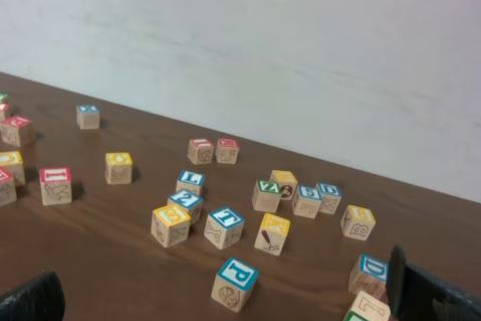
- fingertips—the yellow block at (275, 224) distance?
(a) 1626 mm (b) 495 mm (c) 897 mm (d) 273 mm
- (d)
